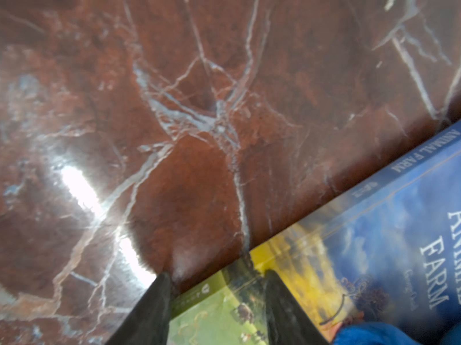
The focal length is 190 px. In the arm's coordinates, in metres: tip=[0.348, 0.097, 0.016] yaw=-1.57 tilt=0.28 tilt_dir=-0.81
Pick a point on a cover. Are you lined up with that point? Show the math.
Cover: at (391, 238)
Going straight down, the gripper lands at: (217, 280)
Error right in the picture ≈ 0.089 m
Error up in the picture ≈ 0.015 m
Picture right, in the arm's axes = (cos(yaw), sin(yaw)) = (cos(-1.57), sin(-1.57)) = (0.001, -1.000)
Picture up, in the arm's axes = (-sin(yaw), cos(yaw)) = (1.000, 0.001)
Move = error right × picture right + error up × picture up = 0.089 × (0.001, -1.000) + 0.015 × (1.000, 0.001) = (0.015, -0.089) m
Goal = tip + move = (0.348, 0.097) + (0.015, -0.089) = (0.363, 0.008) m
Length of the move = √(0.015² + (-0.089)²) = 0.090 m
Lined up (within 0.02 m)? 0.090 ≥ 0.02, so no
